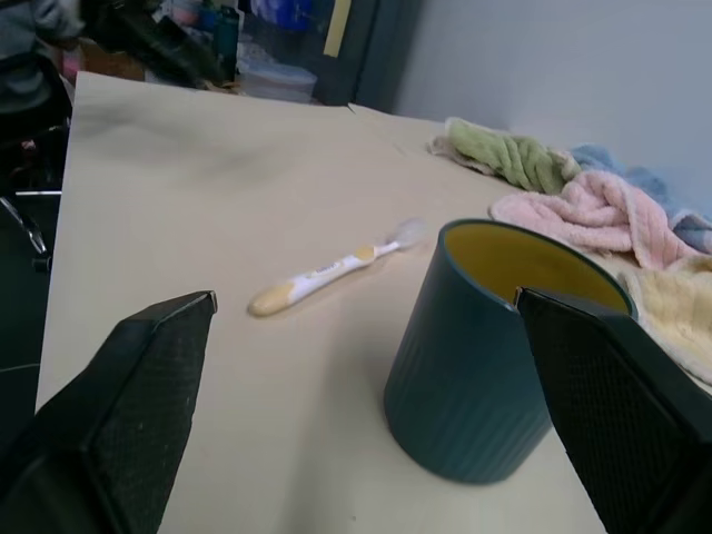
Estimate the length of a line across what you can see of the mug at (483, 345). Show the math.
Real size ~ 12.3 cm
Opposite edges: (403, 449), (561, 244)
Size in pixels = sqrt((561 - 403)**2 + (449 - 244)**2) = 259 px
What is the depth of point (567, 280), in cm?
20.9
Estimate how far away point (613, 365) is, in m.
0.067
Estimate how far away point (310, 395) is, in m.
0.220
